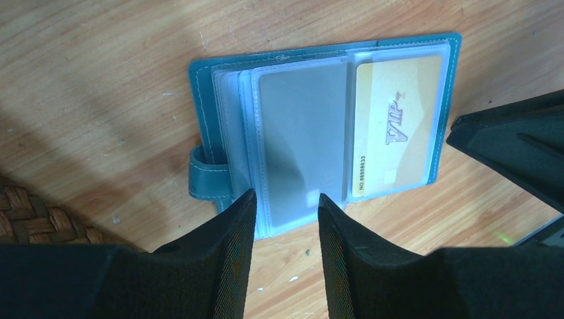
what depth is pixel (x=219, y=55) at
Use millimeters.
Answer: 135 millimeters
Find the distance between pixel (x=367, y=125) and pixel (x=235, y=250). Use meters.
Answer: 0.11 meters
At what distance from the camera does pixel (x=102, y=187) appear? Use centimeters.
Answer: 14 centimeters
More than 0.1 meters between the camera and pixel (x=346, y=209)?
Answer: Yes
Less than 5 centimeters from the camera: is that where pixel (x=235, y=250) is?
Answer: No
